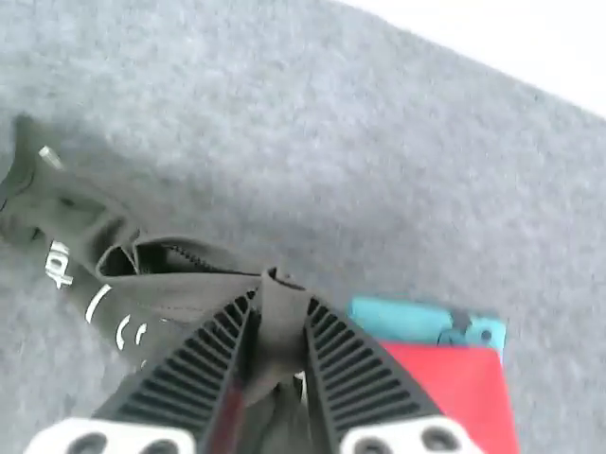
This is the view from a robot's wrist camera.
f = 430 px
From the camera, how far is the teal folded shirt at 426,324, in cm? 35.5cm.
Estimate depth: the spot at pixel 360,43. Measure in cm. The camera is 42.1cm from the spot at pixel 360,43.
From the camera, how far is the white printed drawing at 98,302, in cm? The white printed drawing at 98,302 sits about 28.2cm away.
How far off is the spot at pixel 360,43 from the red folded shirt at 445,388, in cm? Around 32.2cm, point to point.
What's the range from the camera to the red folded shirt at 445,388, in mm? Somewhere near 295mm.
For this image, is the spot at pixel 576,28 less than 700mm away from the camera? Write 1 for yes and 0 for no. 1
